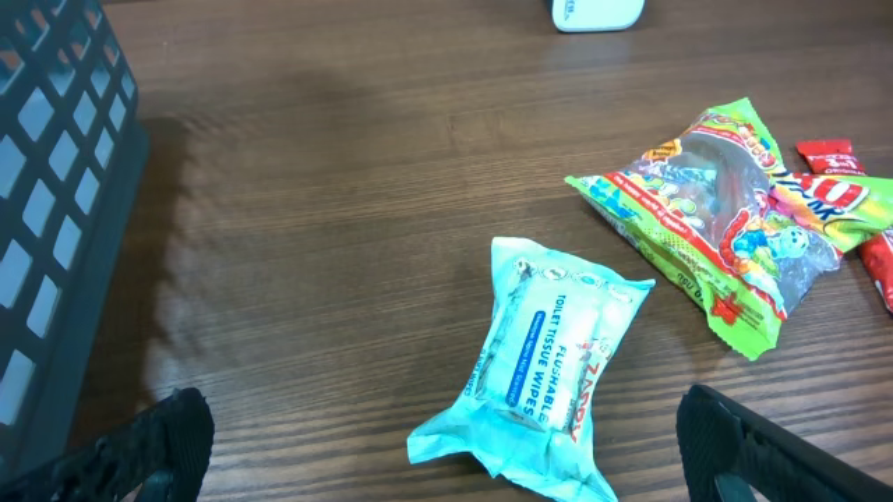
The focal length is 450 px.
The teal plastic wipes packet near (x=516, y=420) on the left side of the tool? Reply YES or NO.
NO
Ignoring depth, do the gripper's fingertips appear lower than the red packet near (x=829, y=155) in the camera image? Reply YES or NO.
YES.
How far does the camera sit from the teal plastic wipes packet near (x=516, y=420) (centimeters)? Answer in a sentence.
The image puts the teal plastic wipes packet near (x=516, y=420) at a depth of 17.1 cm.
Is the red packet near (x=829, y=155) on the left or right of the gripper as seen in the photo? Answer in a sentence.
To center on the red packet near (x=829, y=155), the arm must translate right.
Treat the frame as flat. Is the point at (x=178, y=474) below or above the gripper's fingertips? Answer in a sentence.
In the frame, the point at (x=178, y=474) is below the gripper's fingertips.
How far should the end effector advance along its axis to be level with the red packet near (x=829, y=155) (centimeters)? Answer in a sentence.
Along the gripper's pointing direction, the red packet near (x=829, y=155) lies ahead of the fingertips by 24.3 cm.
